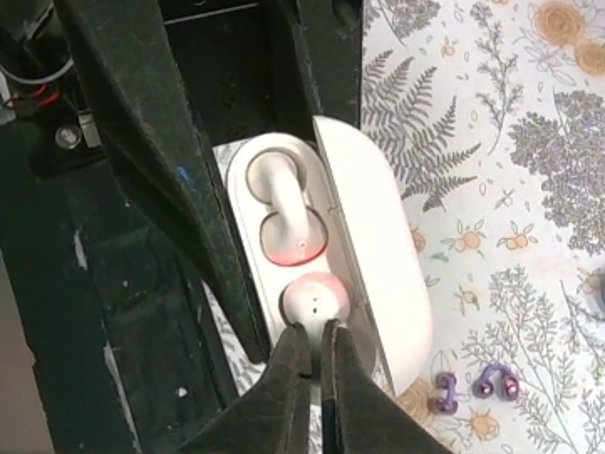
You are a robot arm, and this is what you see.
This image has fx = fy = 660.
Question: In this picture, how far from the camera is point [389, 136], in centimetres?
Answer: 50.8 cm

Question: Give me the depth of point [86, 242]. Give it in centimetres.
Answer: 49.4 cm

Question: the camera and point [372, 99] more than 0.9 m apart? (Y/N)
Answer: N

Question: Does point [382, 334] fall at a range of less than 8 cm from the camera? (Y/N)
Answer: N

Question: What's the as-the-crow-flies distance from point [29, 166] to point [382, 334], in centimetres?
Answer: 43.9 cm

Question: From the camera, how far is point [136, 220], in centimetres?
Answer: 49.8 cm

